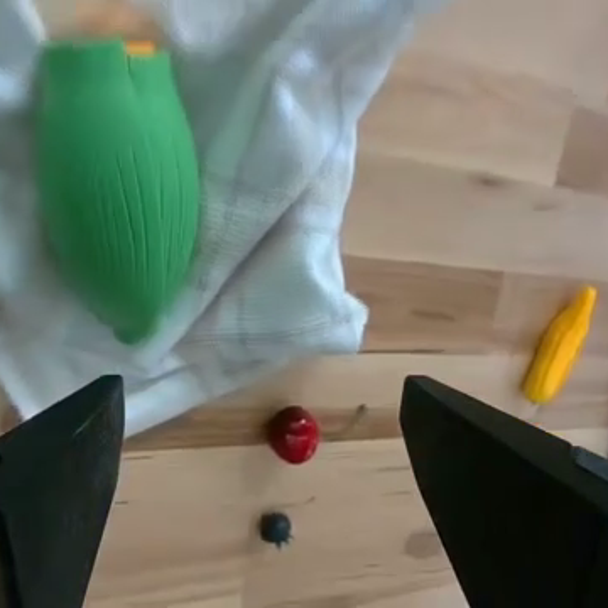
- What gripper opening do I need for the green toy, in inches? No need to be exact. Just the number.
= 2
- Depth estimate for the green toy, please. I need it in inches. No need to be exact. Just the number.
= 6
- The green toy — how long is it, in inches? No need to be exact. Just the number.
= 3
